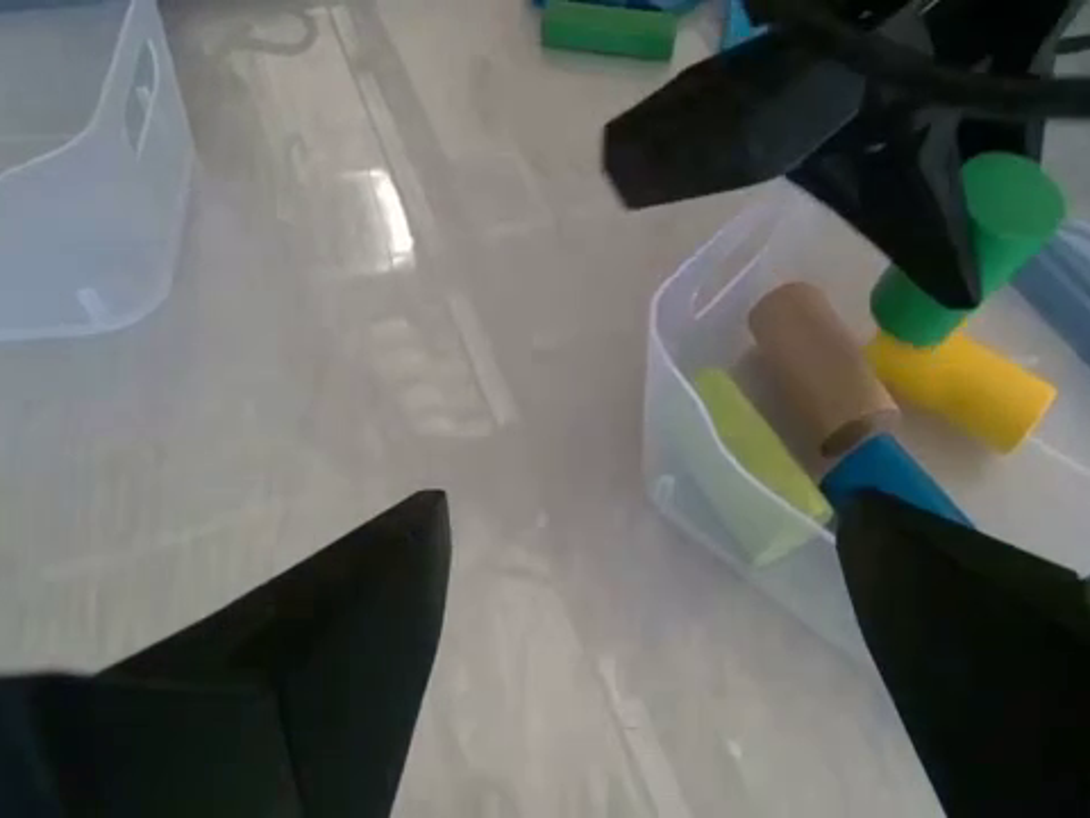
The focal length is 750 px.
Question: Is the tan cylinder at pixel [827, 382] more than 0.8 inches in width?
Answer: Yes

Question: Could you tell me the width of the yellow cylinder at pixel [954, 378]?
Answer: ~1.1 inches

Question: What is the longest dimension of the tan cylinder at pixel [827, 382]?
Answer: ~2.5 inches

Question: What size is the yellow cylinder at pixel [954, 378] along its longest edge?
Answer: ~2.4 inches

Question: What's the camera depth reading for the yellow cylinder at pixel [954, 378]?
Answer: ~10.5 inches

